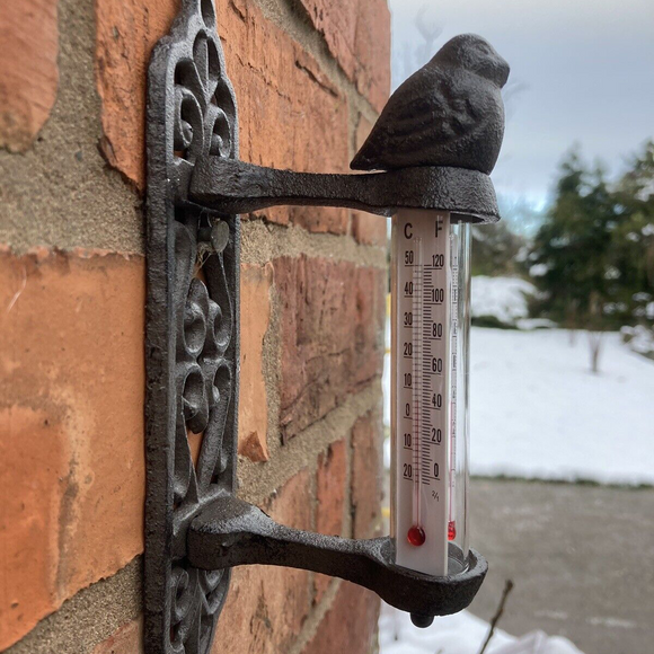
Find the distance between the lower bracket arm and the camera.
12.6 inches
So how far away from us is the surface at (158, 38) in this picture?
11.9 inches
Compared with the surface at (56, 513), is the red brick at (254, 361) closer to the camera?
no
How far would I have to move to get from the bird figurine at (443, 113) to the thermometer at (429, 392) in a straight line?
3.6 inches
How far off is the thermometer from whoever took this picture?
12.9 inches
